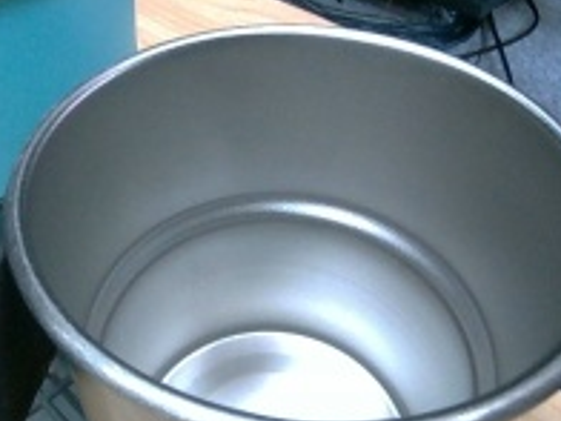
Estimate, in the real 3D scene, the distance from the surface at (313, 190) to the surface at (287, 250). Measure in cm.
I'd say 1.5cm.
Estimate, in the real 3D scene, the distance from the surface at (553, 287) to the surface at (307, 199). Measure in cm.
I'd say 5.2cm.
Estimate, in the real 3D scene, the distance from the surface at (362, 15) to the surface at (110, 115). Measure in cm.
I'd say 154.5cm.
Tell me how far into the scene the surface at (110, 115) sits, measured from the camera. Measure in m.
0.091m from the camera.
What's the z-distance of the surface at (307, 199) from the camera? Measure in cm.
About 12.6cm.
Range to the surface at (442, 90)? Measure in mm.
Around 99mm.
